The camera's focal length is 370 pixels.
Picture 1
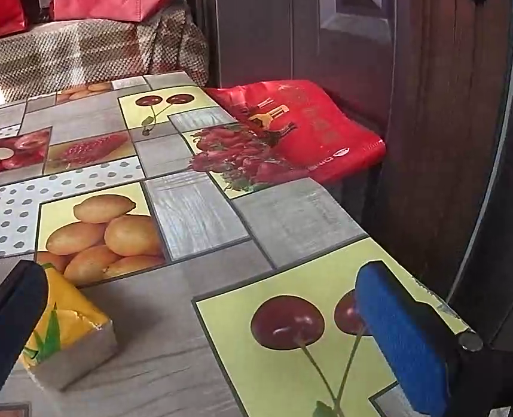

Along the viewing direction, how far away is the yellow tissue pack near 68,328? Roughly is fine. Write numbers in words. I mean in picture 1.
sixteen centimetres
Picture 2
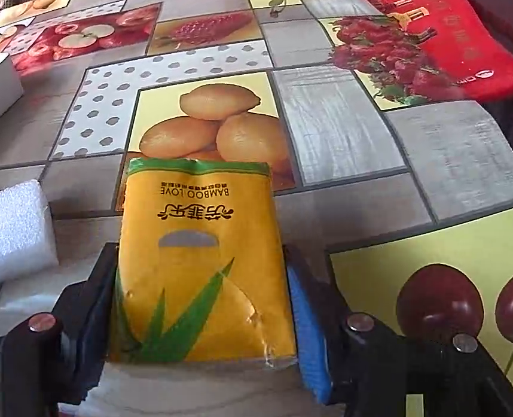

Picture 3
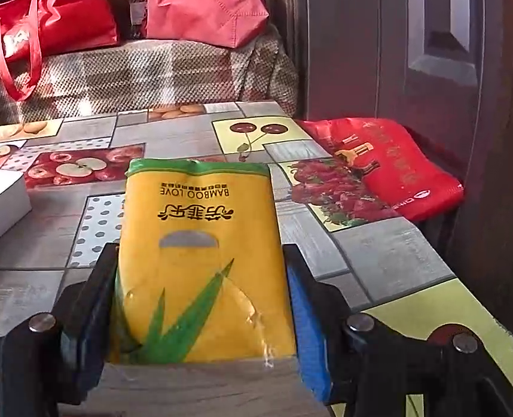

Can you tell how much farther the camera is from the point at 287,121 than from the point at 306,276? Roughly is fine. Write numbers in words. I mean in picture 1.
forty-four centimetres
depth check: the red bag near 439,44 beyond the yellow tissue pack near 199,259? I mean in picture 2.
yes
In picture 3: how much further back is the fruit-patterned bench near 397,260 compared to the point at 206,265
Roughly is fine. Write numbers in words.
sixteen centimetres
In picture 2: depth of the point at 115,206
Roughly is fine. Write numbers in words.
nineteen centimetres
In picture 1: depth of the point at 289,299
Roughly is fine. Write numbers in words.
twenty-one centimetres
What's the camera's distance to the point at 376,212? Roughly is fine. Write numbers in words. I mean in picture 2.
seventeen centimetres
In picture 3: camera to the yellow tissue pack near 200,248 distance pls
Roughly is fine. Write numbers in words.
eleven centimetres
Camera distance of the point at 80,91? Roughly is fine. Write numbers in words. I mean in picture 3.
seventy centimetres
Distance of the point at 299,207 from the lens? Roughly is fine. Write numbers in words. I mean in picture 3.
thirty-four centimetres
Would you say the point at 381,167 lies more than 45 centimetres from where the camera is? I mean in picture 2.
no
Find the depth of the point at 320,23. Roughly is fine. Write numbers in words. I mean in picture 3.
seventy centimetres
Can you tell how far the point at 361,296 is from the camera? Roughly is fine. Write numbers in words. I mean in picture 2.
fifteen centimetres
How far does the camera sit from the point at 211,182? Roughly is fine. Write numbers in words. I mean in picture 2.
twelve centimetres
